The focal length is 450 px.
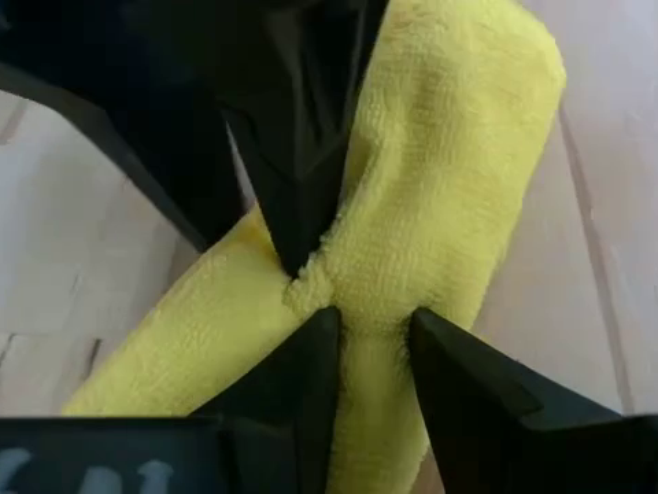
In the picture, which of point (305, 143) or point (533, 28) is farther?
point (533, 28)

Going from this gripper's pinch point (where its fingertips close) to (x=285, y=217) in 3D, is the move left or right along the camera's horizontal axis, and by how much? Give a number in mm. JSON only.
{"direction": "left", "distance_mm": 20}

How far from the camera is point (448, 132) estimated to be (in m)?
0.11

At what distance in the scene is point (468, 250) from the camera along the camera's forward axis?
10.7 centimetres

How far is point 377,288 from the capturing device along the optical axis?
10.1 cm

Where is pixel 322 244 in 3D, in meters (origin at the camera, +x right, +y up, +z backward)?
(-0.001, 0.000, -0.106)

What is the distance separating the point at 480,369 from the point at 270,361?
35mm

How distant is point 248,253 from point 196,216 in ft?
0.05

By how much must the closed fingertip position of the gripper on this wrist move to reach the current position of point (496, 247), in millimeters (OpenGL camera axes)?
(32, 20, -3)

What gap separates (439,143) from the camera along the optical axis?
0.11 metres

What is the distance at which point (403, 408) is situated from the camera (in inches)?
3.88

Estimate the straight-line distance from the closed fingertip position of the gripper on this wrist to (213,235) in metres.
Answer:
0.04

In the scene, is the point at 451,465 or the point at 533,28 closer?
the point at 451,465

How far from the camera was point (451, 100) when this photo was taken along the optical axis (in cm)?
11.2

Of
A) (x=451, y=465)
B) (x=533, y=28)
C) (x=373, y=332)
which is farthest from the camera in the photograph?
(x=533, y=28)

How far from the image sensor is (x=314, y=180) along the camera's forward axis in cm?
9.5

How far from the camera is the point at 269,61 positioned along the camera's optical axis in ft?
0.24

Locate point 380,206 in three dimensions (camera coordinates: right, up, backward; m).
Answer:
(0.012, 0.010, -0.106)

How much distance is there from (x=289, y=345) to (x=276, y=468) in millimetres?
38

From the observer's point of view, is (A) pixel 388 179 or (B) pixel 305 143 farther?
(A) pixel 388 179

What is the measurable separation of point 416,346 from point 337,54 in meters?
0.06

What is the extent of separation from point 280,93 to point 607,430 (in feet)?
0.22

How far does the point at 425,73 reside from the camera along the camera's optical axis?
0.12m

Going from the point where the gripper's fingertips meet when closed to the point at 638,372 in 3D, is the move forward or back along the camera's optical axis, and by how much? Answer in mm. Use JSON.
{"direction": "forward", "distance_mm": 20}

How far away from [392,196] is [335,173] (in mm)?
16

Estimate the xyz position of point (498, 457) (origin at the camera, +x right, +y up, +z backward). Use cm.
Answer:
(2.4, -2.9, -6.1)

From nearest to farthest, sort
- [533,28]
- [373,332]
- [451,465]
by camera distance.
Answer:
[451,465], [373,332], [533,28]
